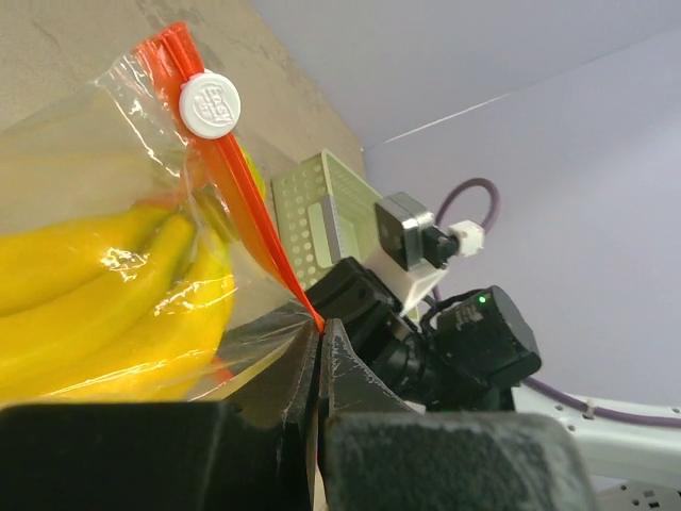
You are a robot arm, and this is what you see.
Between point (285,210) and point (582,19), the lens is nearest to point (285,210).
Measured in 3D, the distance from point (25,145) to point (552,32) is 87.4 cm.
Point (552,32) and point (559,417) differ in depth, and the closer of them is point (559,417).
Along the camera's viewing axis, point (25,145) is 23.6 cm out.
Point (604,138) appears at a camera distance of 81.3 cm.
